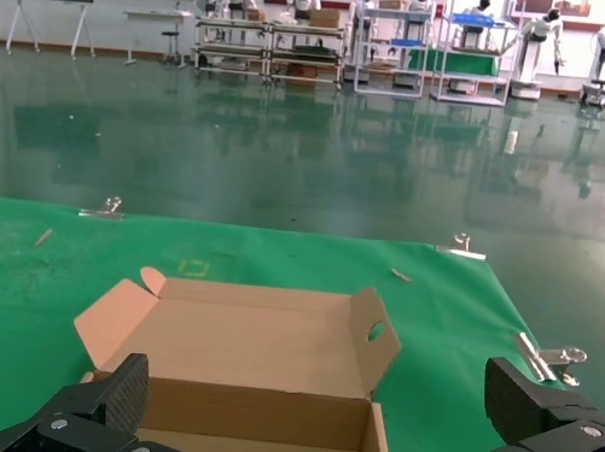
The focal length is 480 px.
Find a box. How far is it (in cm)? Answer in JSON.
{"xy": [251, 357], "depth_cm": 45.9}
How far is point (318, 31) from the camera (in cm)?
573.8
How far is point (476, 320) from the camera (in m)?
0.578
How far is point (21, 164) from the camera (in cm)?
294.3
